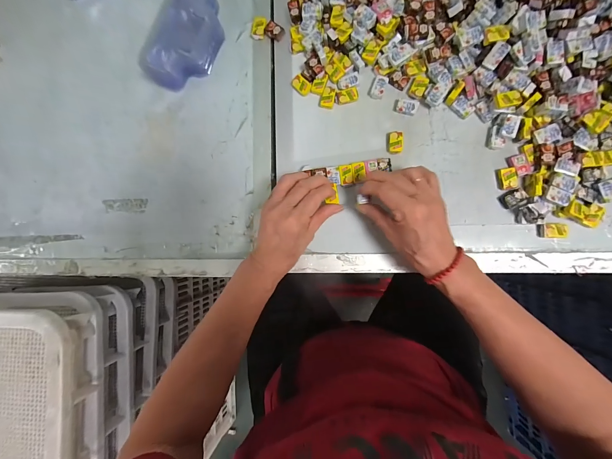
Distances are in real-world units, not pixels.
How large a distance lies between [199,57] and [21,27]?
1.155 feet

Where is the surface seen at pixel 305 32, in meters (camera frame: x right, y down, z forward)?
(-0.001, -0.265, 0.367)

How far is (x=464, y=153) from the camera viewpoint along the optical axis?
0.350 m

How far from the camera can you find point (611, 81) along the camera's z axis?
1.033 ft

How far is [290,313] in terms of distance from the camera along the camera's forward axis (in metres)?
0.536

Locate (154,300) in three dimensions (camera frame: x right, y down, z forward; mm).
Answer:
(-294, 138, 535)

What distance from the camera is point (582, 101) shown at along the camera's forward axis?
1.038 feet

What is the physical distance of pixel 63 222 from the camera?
42.2 centimetres

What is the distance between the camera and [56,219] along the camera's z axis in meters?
0.425

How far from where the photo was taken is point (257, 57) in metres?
0.392

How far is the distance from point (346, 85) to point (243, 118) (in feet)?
0.487

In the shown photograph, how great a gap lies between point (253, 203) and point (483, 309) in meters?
0.294

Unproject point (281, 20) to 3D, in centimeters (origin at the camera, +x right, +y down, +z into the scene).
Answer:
(-3.4, -29.5, 38.7)

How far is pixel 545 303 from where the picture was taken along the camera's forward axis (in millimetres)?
754

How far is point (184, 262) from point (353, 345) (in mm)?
263

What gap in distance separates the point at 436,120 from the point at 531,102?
0.102 m

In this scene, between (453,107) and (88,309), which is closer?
(453,107)

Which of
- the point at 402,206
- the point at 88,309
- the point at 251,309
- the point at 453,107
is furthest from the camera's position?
the point at 88,309

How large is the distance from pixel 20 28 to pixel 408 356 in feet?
2.564

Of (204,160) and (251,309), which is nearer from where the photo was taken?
(251,309)

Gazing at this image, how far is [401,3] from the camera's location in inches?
13.30

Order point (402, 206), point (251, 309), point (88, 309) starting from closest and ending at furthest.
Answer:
point (402, 206), point (251, 309), point (88, 309)

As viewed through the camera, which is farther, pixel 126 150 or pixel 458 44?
pixel 126 150
